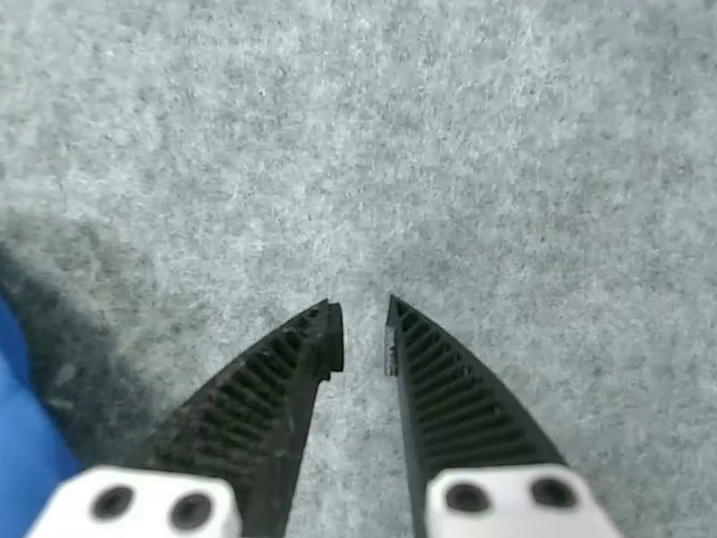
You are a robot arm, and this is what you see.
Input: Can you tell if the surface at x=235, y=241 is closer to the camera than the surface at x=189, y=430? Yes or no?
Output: no
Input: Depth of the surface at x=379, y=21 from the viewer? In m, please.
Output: 0.151 m
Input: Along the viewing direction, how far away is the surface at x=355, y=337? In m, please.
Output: 0.157 m
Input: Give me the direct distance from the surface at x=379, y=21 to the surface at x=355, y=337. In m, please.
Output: 0.095 m
